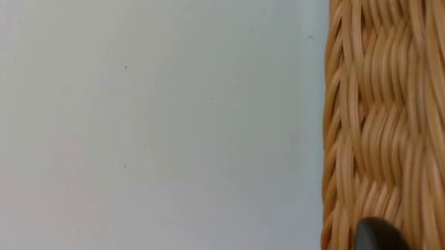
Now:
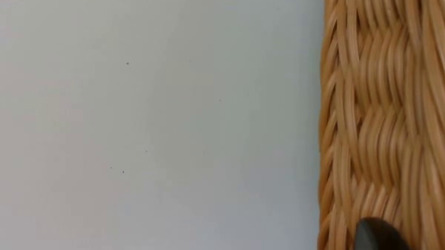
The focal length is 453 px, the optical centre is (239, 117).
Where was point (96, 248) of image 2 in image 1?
[100, 230]
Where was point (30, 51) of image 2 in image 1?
[33, 52]
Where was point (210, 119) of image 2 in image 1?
[201, 110]
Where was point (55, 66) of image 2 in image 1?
[56, 64]
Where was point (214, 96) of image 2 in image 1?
[205, 89]
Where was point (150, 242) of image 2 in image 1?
[150, 224]
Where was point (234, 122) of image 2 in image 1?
[224, 112]
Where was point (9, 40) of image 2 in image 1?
[14, 42]
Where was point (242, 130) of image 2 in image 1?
[232, 119]
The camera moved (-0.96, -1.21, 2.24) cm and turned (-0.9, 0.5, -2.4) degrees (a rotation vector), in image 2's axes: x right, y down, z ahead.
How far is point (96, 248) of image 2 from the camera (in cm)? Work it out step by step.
In image 1: (100, 230)
Lens distortion: small
With the camera's turn undone = (100, 230) rotated by (0.9, -0.5, 2.4) degrees = (92, 217)
Shift in y = 217 - 248 = -31 px
Pixels from centre = 217 - 117 = 100 px
Depth = (focal length × move down - pixels from centre × move ahead) / shift = (453 × (-1.21) - 100 × 2.24) / (-31) = (-548.13 - 224) / (-31) = -772.13 / (-31) = 24.9 cm
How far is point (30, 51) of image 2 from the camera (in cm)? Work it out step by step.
In image 1: (33, 52)
Lens distortion: small
With the camera's turn undone = (33, 52) rotated by (0.9, -0.5, 2.4) degrees = (31, 36)
Shift in y = 36 - 51 = -15 px
Pixels from centre = 36 - 117 = -81 px
Depth = (focal length × move down - pixels from centre × move ahead) / shift = (453 × (-1.21) - (-81) × 2.24) / (-15) = (-548.13 - (-181.44)) / (-15) = -366.69 / (-15) = 24.4 cm
